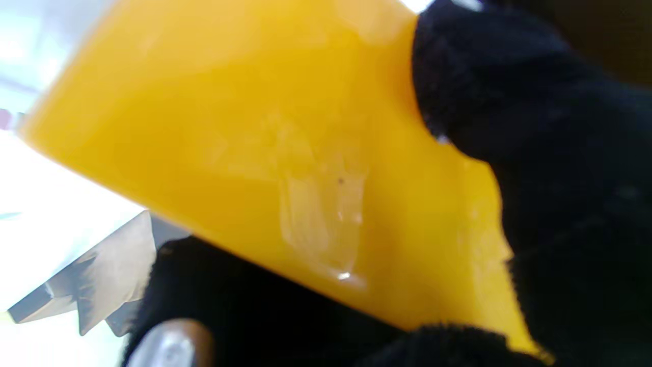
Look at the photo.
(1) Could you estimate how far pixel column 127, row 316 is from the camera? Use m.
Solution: 0.51 m.
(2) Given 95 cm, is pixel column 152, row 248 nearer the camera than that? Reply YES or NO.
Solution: YES.
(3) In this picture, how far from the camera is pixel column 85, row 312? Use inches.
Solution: 20 in.
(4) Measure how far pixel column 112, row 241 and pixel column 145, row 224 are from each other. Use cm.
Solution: 7 cm.
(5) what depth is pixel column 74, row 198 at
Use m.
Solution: 0.31 m.
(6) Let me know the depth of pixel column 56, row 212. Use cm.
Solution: 31 cm.
